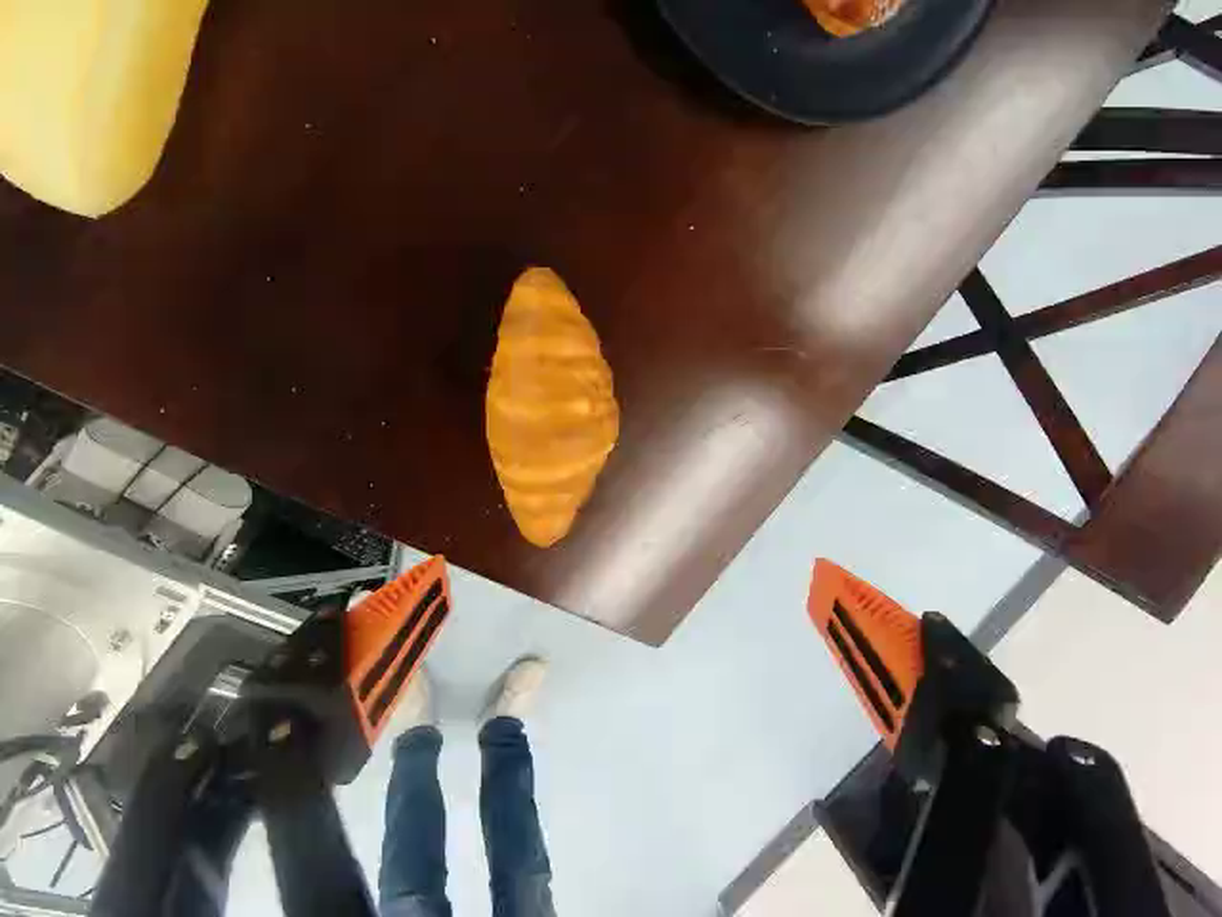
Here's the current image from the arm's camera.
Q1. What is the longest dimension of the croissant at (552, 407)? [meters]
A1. about 0.144 meters

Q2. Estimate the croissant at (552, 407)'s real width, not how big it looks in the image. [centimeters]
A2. about 6.5 centimeters

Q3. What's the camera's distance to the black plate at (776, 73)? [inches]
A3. about 8.6 inches

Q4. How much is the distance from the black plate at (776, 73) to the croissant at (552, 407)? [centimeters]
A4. about 19.6 centimeters

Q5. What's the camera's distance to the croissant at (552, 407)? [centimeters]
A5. about 21.1 centimeters

